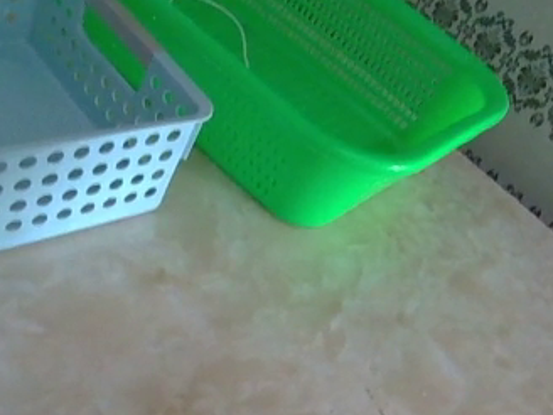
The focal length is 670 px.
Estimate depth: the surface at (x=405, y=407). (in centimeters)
39.4
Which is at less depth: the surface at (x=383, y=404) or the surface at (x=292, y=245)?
surface at (x=383, y=404)
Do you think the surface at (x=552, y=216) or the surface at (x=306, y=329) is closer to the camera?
surface at (x=306, y=329)
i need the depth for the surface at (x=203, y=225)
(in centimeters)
44.1
